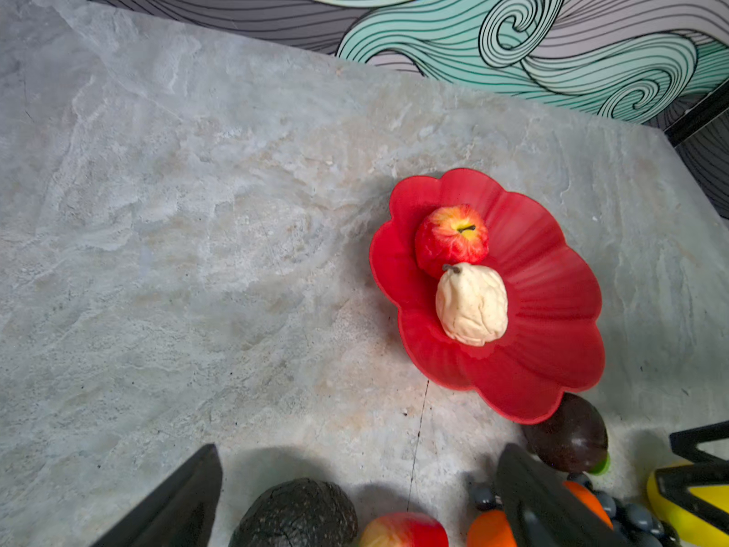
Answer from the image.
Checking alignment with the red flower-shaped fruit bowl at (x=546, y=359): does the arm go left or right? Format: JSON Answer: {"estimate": "right"}
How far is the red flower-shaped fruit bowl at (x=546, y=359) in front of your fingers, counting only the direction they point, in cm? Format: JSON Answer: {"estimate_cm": 18.0}
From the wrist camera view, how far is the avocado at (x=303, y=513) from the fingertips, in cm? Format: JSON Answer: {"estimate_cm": 13.3}
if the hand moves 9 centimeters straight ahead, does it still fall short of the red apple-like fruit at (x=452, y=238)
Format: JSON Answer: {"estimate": true}
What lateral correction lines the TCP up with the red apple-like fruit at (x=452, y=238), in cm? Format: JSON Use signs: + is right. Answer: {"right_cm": 9.1}
